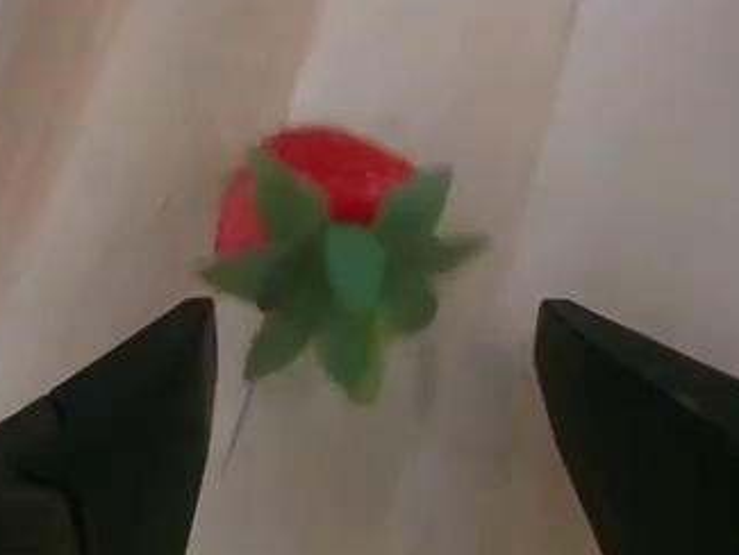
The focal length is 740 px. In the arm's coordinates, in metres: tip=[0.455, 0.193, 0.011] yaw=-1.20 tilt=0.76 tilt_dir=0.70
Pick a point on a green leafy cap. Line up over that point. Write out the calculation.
Green leafy cap: at (328, 242)
Going straight down, the gripper lands at: (414, 341)
Offset right in the image: about -0.012 m
Offset up in the image: about 0.014 m
Image right, in the arm's axes = (cos(yaw), sin(yaw)) = (cos(-1.20), sin(-1.20)) = (0.362, -0.932)
Image up, in the arm's axes = (-sin(yaw), cos(yaw)) = (0.932, 0.362)
Move = offset right * image right + offset up * image up = -0.012 * (0.362, -0.932) + 0.014 * (0.932, 0.362) = (0.009, 0.016) m
Goal = tip + move = (0.455, 0.193) + (0.009, 0.016) = (0.464, 0.209) m
Distance to move = sqrt(0.009^2 + 0.016^2) = 0.018 m
Lined up before moving (within 0.02 m)? 0.018 < 0.02, so yes
